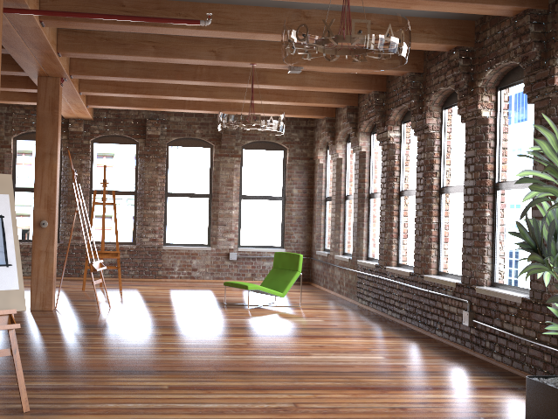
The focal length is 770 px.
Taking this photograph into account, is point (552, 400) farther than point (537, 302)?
No

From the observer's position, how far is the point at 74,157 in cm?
1483

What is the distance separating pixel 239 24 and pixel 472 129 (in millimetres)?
2631

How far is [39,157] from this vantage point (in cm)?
1007

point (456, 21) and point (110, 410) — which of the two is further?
point (456, 21)

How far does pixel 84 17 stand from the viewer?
6704mm

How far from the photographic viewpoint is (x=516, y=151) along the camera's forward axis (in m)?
7.53

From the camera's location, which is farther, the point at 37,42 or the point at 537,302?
the point at 37,42

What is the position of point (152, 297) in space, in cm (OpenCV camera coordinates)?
(-199, 138, 1206)

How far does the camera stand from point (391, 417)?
524cm

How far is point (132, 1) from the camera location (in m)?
7.40

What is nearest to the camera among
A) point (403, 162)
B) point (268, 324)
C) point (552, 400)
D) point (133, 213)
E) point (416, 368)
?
point (552, 400)

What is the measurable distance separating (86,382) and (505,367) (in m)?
3.76

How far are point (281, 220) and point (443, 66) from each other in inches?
288

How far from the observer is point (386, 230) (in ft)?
35.6

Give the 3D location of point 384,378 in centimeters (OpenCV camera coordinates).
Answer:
(89, 142, 654)

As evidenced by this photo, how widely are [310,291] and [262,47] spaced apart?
597cm

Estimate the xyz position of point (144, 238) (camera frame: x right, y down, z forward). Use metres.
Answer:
(-2.63, 0.56, 15.06)

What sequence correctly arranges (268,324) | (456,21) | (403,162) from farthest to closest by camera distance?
(403,162), (268,324), (456,21)

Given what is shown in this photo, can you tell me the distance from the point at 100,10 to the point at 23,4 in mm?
925

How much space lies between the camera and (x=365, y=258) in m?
12.2

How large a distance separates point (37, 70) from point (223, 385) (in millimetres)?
5465

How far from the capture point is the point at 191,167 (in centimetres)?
1541
